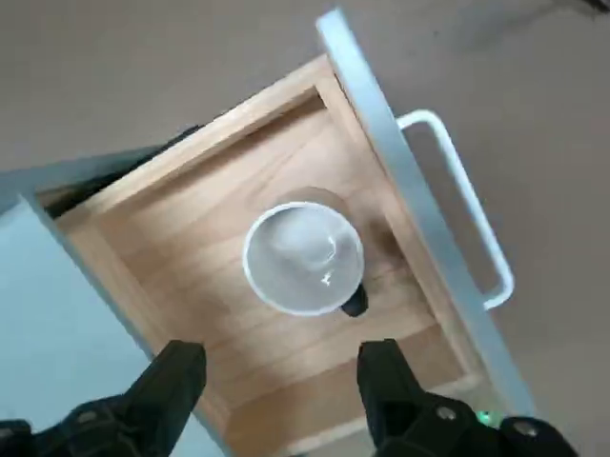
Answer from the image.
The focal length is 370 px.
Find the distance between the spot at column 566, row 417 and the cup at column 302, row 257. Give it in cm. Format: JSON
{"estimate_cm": 58.8}

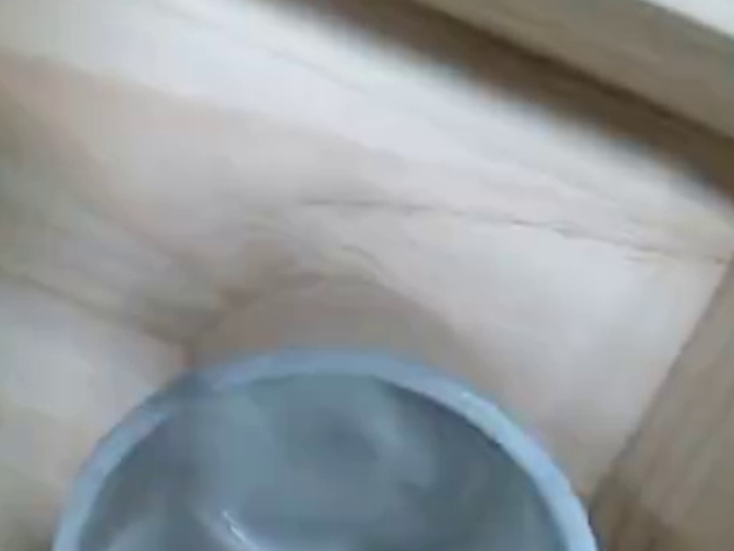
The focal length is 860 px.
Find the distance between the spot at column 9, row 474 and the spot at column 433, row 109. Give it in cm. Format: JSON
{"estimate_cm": 15.2}

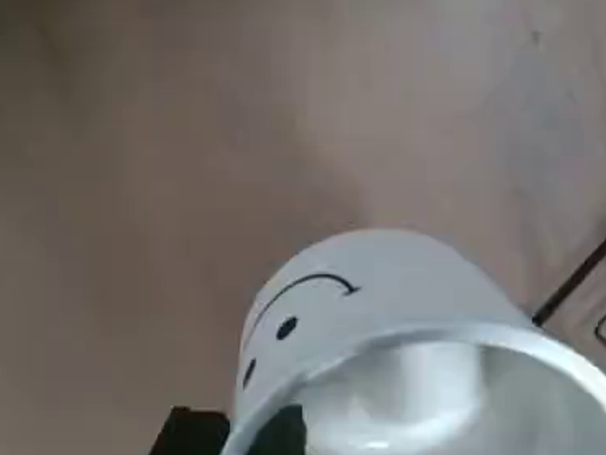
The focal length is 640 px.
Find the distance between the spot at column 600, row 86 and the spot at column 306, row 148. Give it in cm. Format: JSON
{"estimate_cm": 17.9}

